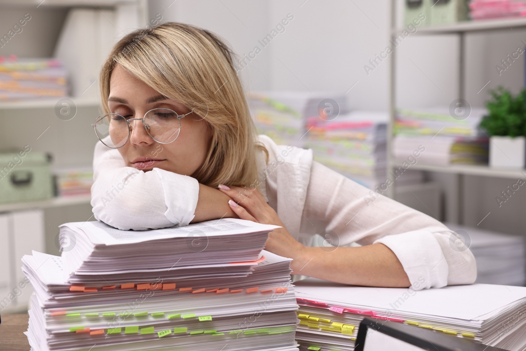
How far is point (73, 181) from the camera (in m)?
2.348
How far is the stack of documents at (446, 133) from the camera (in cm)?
200.6
